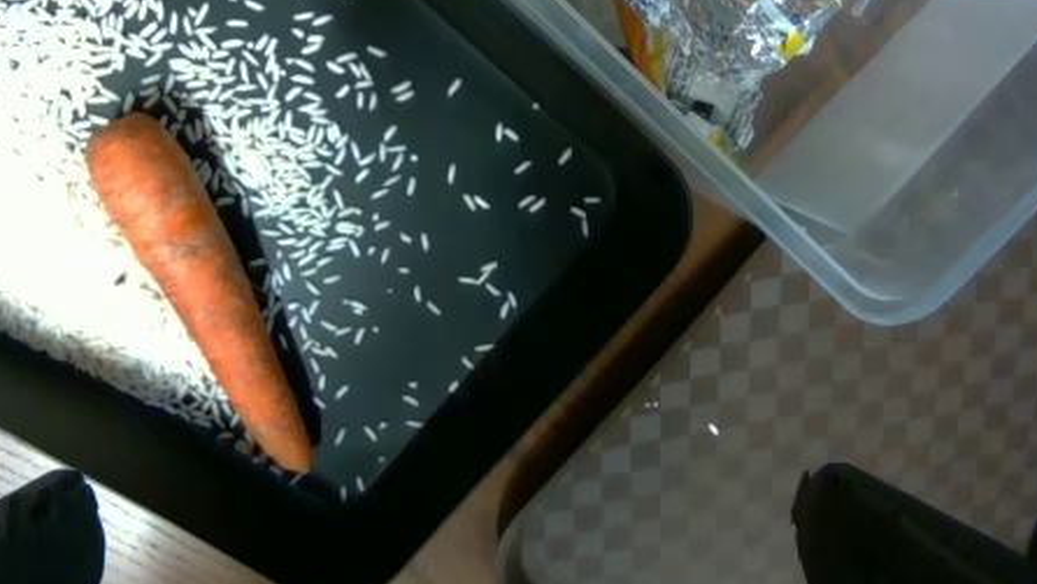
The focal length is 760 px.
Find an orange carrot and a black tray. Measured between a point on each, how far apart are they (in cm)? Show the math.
Orange carrot: at (145, 180), depth ≈ 21.8 cm
Black tray: at (331, 545), depth ≈ 28.3 cm
Difference across the image ≈ 13.9 cm
Depth difference = 28.3 - 21.8 = 6.5 cm
Distance = √(difference across the image² + depth difference²) = √(13.9² + 6.5²) = 15.3 cm
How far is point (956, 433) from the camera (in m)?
0.328
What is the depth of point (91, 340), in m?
0.256
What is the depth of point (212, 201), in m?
0.248
